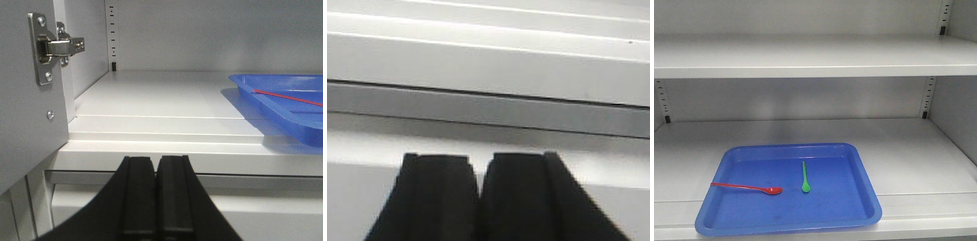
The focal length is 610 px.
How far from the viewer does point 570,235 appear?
9.1 centimetres

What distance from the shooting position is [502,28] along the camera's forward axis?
0.969ft

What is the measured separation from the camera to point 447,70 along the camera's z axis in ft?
0.925

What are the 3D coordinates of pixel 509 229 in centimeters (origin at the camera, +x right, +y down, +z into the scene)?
(0.3, 1.7, 10.2)

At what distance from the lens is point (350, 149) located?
303 mm

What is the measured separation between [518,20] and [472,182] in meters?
0.192

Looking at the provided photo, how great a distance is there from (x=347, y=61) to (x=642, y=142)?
0.500 ft

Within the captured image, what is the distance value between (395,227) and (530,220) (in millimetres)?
22

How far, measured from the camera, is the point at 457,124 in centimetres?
30.4

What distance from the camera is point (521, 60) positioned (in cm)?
28.1

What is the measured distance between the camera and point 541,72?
284mm

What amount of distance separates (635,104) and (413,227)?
0.212 m

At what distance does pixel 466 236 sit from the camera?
3.91 inches

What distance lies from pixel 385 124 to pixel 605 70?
0.109m

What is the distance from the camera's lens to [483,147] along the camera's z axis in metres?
0.308

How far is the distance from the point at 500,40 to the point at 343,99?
0.080 m

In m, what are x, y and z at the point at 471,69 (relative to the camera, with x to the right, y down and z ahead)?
(-0.008, -0.023, 0.282)

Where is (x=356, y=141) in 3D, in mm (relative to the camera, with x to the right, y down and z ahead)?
(-65, 10, 303)
